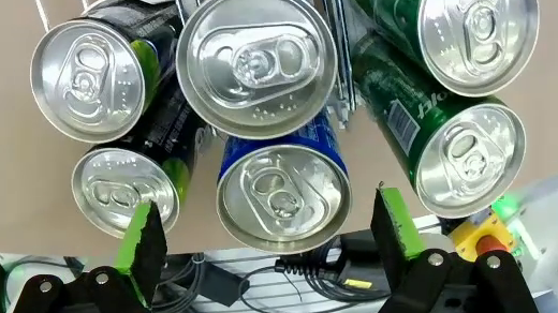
How wide does the hand have to open to take the blue can near x=284, y=200 (cm)? Answer in a sentence.
Answer:
A gripper closing on the blue can near x=284, y=200 needs an opening of about 5 centimeters.
Distance between the blue can near x=284, y=200 and the green can near x=456, y=6 please
In cm, please. Answer in a sentence.
Answer:
The segment joining the blue can near x=284, y=200 and the green can near x=456, y=6 has a length of 9 centimeters.
Find the depth of the blue can near x=284, y=200. In cm, please. Answer in a sentence.
Answer:
Judging by eye, the blue can near x=284, y=200 is 14 centimeters from the camera.
depth of the green can near x=456, y=6
In cm, please. Answer in a sentence.
Answer:
The z-distance from the camera to the green can near x=456, y=6 is 11 centimeters.
